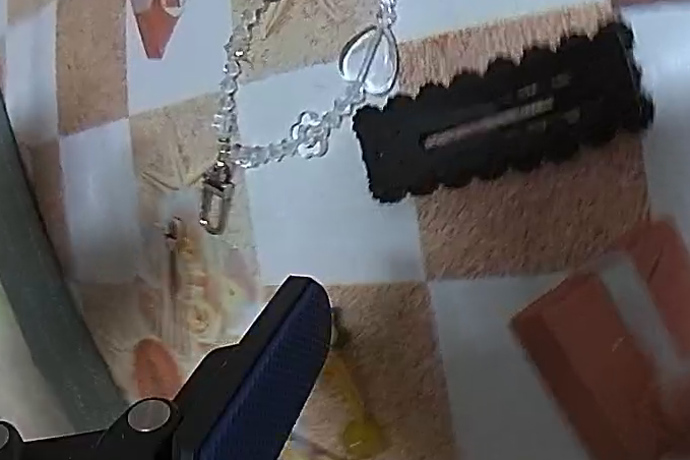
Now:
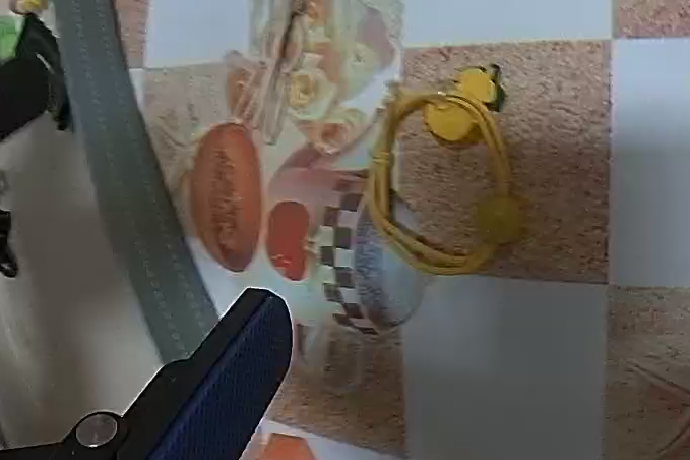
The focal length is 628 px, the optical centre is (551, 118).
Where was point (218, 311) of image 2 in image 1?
out of view
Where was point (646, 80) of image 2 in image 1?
[464, 318]
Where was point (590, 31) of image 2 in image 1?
[407, 273]
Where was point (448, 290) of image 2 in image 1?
out of view
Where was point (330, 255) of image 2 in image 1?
hidden
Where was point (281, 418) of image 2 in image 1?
out of view
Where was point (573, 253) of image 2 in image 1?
out of view
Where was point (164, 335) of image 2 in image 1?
out of view
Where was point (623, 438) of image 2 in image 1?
out of view
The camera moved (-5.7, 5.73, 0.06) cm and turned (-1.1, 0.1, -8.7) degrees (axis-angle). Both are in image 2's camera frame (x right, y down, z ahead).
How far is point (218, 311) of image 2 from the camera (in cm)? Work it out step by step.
Match in image 1: out of view, so can't triangulate
Depth ≈ 20.3 cm
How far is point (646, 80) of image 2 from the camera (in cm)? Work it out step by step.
Match in image 1: (464, 318)
Lens distortion: too large to triangulate
Depth ≈ 16.4 cm
